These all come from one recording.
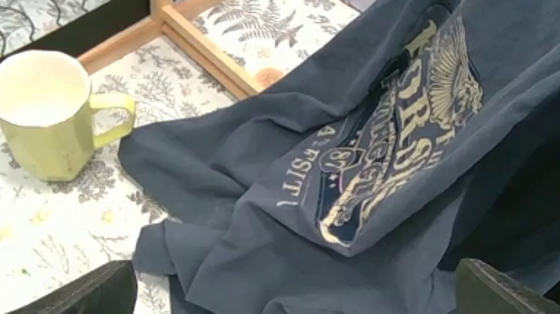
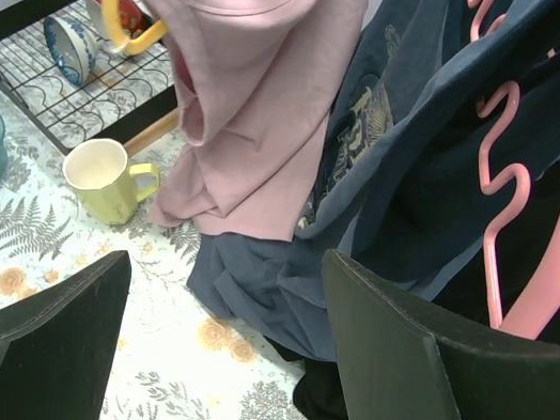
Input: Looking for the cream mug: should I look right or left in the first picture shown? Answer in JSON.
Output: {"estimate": "left"}
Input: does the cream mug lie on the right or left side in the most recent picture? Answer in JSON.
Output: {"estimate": "left"}
